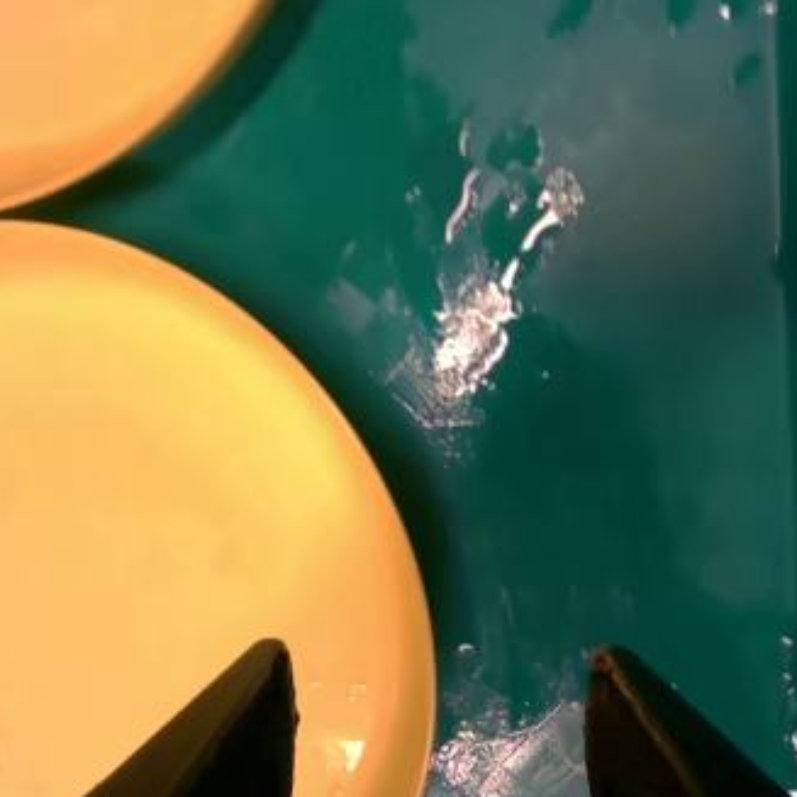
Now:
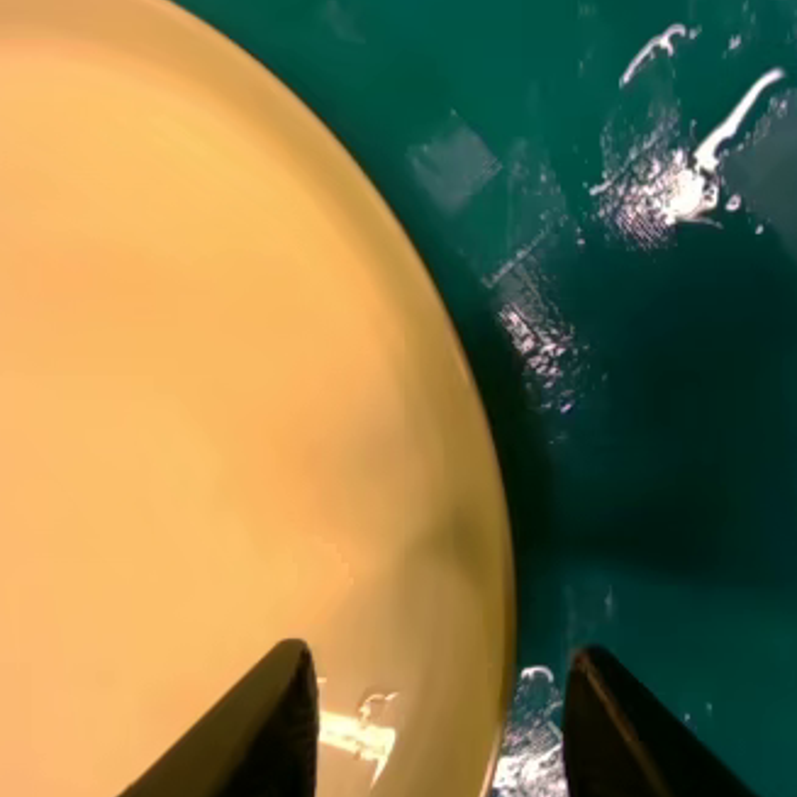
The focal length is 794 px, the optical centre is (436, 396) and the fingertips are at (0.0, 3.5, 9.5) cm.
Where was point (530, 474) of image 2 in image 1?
[434, 513]
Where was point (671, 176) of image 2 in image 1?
[490, 300]
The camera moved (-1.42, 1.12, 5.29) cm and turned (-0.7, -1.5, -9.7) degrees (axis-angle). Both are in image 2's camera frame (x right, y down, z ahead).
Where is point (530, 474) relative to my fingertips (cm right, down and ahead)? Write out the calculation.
Same point in image 1: (434, 513)
Lens distortion: small
Without the rotation = (434, 513) rotated by (0.7, 1.5, 9.7) degrees = (436, 503)
Shift in x = 436 − 530 = -94 px
Pixels from centre = 436 − 436 = 0 px
Depth = (focal length × move right − pixels from centre × move ahead) / shift = (794 × (-1.42) − 0 × 5.29) / (-94) = (-1127.48 − 0) / (-94) = -1127.48 / (-94) = 12.0 cm
Right of the camera = (x − centre x) × depth / focal length = (530 − 436) × 12.0 / 794 = 1.4 cm
Down from the camera = (y − centre y) × depth / focal length = (474 − 396) × 12.0 / 794 = 1.2 cm
Offset = (right, down, depth) − fingertips = (1.4, 1.2, 12.0) − (0.0, 3.5, 9.5) = (1.4, -2.3, 2.5) cm
If I closed now, would that point be between the fingertips? no
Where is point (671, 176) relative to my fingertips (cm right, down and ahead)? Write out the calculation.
Same point in image 1: (490, 300)
Lens distortion: small
Without the rotation = (490, 300) rotated by (0.7, 1.5, 9.7) degrees = (527, 302)
Shift in x = 527 − 671 = -144 px
Pixels from centre = 527 − 436 = 91 px
Depth = (focal length × move right − pixels from centre × move ahead) / shift = (794 × (-1.42) − 91 × 5.29) / (-144) = (-1127.48 − 481.39) / (-144) = -1608.87 / (-144) = 11.2 cm
Right of the camera = (x − centre x) × depth / focal length = (671 − 436) × 11.2 / 794 = 3.3 cm
Down from the camera = (y − centre y) × depth / focal length = (176 − 396) × 11.2 / 794 = -3.1 cm
Offset = (right, down, depth) − fingertips = (3.3, -3.1, 11.2) − (0.0, 3.5, 9.5) = (3.3, -6.6, 1.7) cm
If I closed now, would that point be between the fingertips? no
